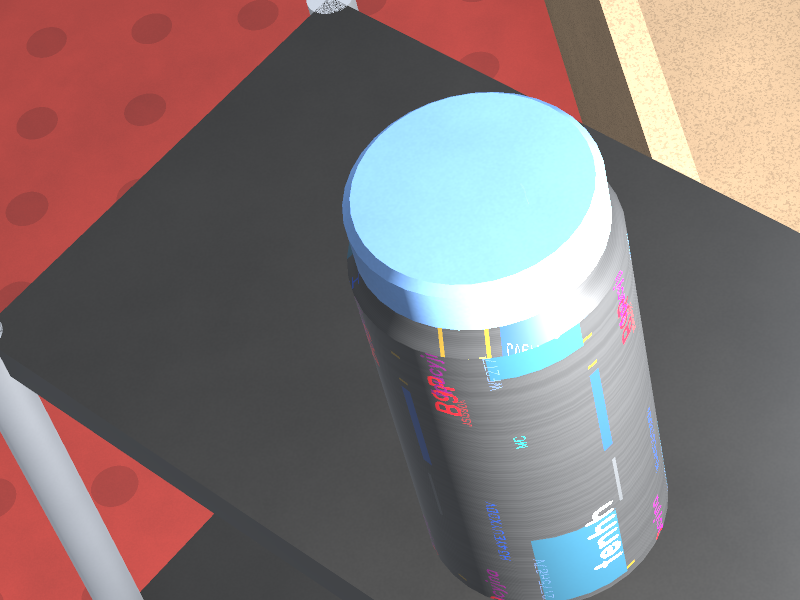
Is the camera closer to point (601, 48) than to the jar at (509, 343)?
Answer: No.
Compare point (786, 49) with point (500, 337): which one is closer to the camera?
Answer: Going with point (500, 337).
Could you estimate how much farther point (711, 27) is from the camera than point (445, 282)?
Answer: About 0.647 meters further away.
